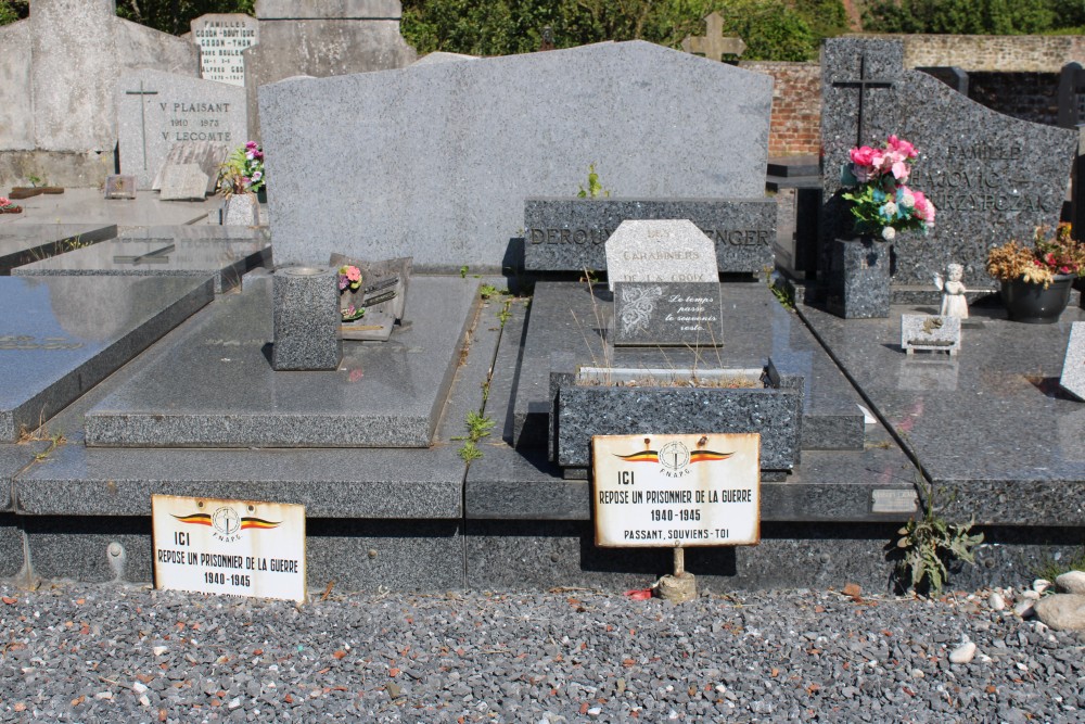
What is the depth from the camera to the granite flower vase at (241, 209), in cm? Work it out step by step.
Opposite edges: (223, 209), (259, 209)
Physical size parallel to the image plane ≈ 30.9 cm
Size in the image = 259 - 223 = 36 px
Focal length ≈ 1130 px
Distance = focal length × physical size / size in the image = 1130 × 30.9 / 36 = 969.9 cm
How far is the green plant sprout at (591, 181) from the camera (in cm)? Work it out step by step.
Opposite edges: (592, 163), (592, 199)
Physical size parallel to the image plane ≈ 24.0 cm
Size in the image = 199 - 163 = 36 px
Distance = focal length × physical size / size in the image = 1130 × 24.0 / 36 = 753.3 cm
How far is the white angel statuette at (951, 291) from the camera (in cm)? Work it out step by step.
Opposite edges: (953, 263), (960, 319)
Physical size parallel to the image plane ≈ 31.6 cm
Size in the image = √((960 - 953)² + (319 - 263)²) = 56 px
Distance = focal length × physical size / size in the image = 1130 × 31.6 / 56 = 637.6 cm
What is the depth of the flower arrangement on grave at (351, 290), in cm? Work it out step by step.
Opposite edges: (350, 264), (353, 321)
Physical size parallel to the image plane ≈ 29.5 cm
Size in the image = √((353 - 350)² + (321 - 264)²) = 57 px
Distance = focal length × physical size / size in the image = 1130 × 29.5 / 57 = 584.8 cm
